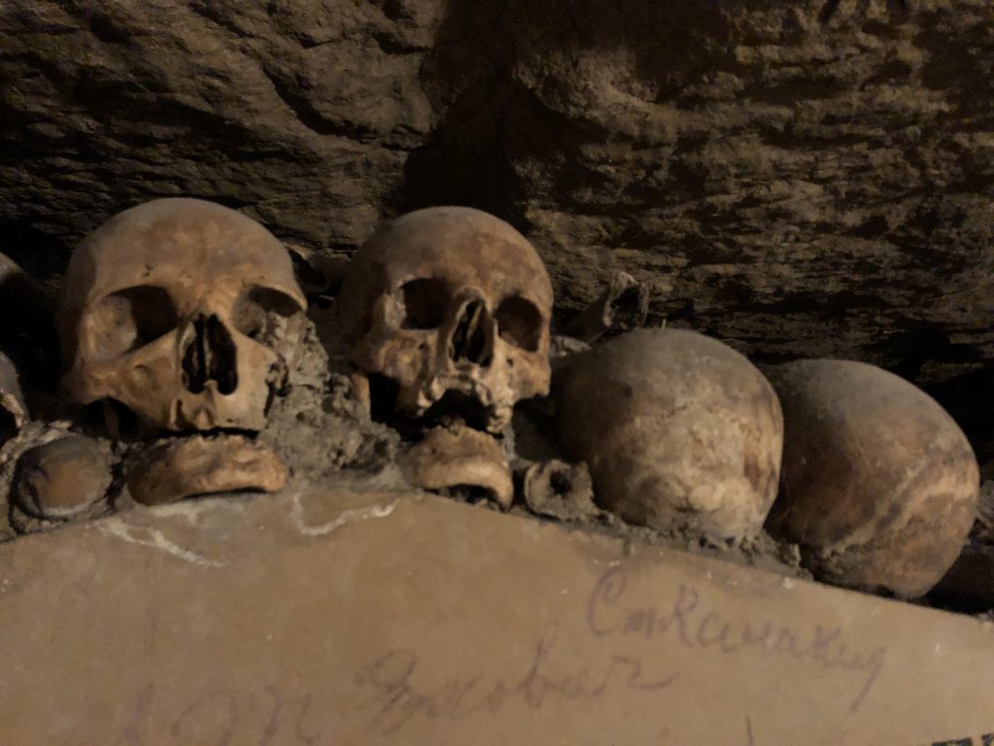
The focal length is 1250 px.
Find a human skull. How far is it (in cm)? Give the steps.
Position in the image: (182, 317)
Opposite edges: (63, 298), (299, 334)
Span in the image = sqrt((299 - 63)^2 + (334 - 298)^2) = 239 px
Physical span ≈ 13.1 cm
Distance = focal length * physical span / span in the image = 1250 * 13.1 / 239 = 68.5 cm
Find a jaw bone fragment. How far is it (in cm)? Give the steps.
Position in the image: (205, 468)
Opposite edges: (127, 477), (282, 462)
Span in the image = sqrt((282 - 127)^2 + (477 - 462)^2) = 156 px
Physical span ≈ 8.1 cm
Distance = focal length * physical span / span in the image = 1250 * 8.1 / 156 = 64.9 cm
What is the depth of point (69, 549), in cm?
63.8
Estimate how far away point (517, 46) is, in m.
0.776
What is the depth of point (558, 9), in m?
0.759
